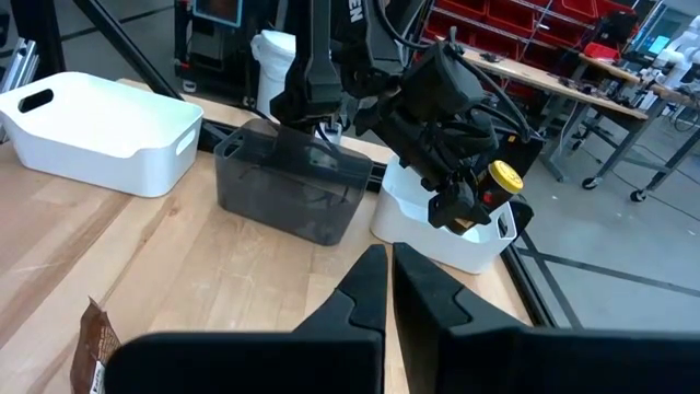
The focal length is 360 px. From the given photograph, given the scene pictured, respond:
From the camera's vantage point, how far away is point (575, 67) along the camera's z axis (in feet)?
12.006

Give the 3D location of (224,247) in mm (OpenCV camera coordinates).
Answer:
(-152, 59, 425)

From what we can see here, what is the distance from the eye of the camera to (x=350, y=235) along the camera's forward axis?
1.672 feet

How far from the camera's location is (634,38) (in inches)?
152.48

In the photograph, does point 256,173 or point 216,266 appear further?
point 256,173

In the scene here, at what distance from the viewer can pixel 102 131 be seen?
524mm

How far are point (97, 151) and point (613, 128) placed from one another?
441.8cm

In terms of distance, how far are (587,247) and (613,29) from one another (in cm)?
289.3

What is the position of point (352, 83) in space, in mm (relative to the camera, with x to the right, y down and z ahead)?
(1, -138, 429)

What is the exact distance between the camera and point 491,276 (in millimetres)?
524

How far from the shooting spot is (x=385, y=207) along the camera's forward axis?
19.37 inches

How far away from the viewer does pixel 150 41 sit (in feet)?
10.093

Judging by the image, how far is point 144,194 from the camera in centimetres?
44.8

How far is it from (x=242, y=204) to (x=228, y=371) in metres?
0.445

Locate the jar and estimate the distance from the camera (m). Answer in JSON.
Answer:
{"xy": [498, 187], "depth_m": 0.415}

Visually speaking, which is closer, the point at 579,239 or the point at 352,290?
the point at 352,290

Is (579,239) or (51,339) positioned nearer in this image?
(51,339)

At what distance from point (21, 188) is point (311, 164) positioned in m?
0.353
